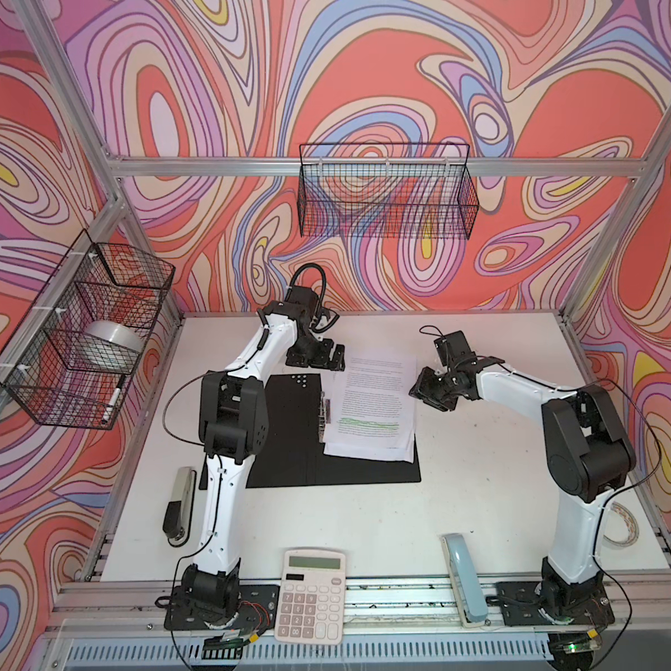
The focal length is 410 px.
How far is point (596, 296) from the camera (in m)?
1.15
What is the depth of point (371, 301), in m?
1.26
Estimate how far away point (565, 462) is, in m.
0.54
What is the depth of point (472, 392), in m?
0.75
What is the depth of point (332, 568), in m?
0.77
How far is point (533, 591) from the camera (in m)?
0.76
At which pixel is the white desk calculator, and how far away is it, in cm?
(313, 581), 75.5 cm
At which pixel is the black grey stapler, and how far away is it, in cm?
(176, 522), 79.7 cm
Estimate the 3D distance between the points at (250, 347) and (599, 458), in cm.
53.6
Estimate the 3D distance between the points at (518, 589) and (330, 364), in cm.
57.6
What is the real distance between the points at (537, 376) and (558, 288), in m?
0.32
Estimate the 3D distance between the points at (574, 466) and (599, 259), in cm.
81.1
